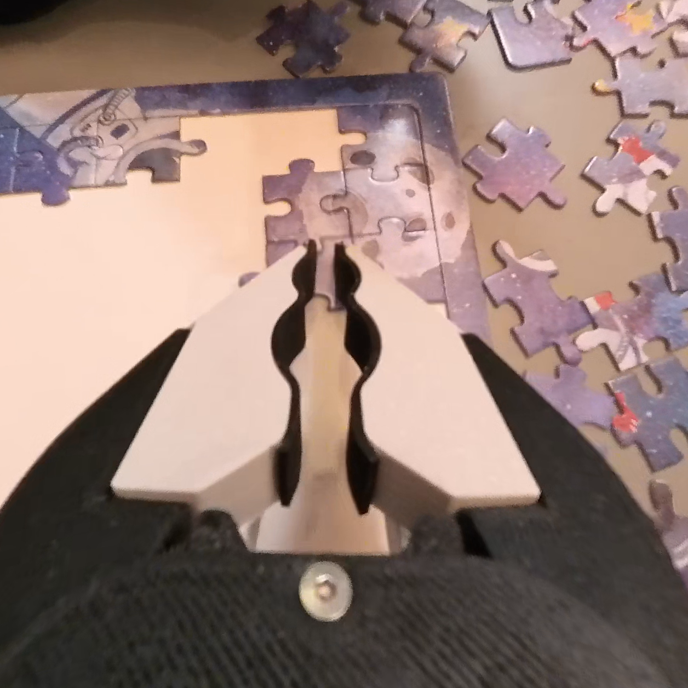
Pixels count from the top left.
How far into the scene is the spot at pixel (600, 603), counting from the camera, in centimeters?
~5.8 centimeters
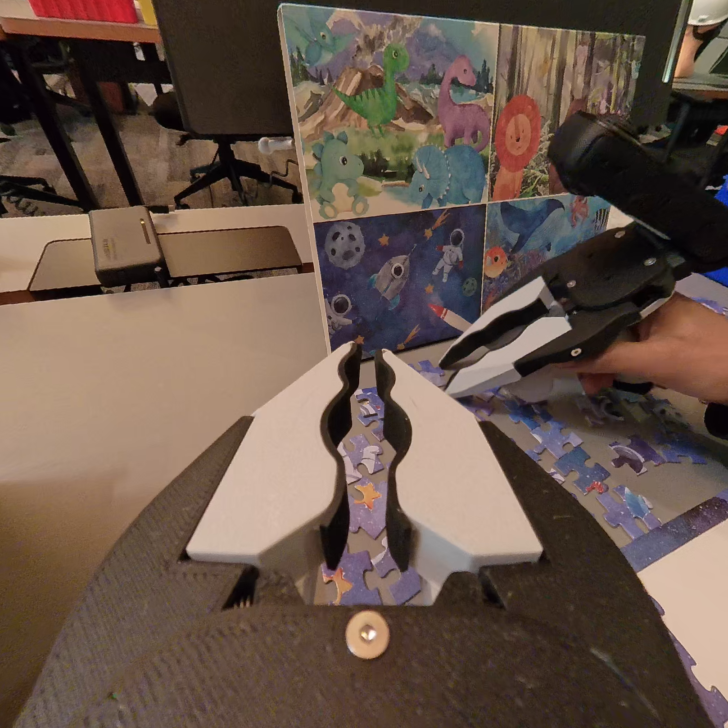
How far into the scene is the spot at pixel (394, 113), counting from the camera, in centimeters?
~25.5 centimeters
